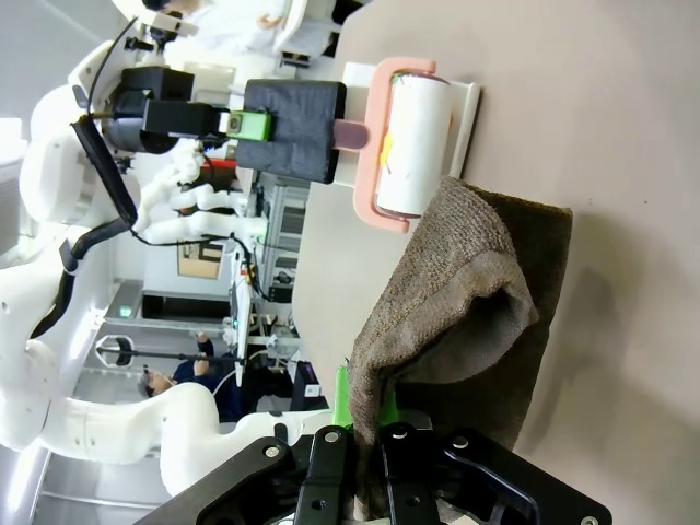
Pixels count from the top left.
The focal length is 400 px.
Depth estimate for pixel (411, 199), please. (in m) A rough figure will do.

Around 0.29 metres.

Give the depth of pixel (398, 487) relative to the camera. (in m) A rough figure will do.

Close to 0.08 metres.

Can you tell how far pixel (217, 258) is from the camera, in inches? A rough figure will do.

110 inches, roughly.

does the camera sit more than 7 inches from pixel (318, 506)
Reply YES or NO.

NO

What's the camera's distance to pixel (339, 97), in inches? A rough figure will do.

12 inches or so.

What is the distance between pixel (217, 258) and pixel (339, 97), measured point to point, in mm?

Straight line: 2670 millimetres.

